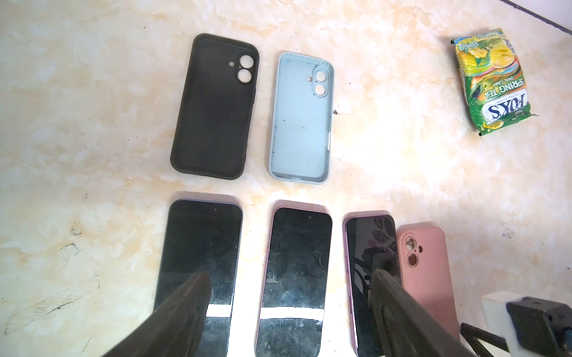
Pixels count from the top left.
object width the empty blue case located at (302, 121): 7.6 centimetres
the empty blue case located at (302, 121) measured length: 15.6 centimetres
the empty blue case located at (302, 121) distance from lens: 25.1 centimetres
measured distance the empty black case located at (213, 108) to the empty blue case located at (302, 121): 10.5 centimetres
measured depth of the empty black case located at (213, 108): 22.2 centimetres
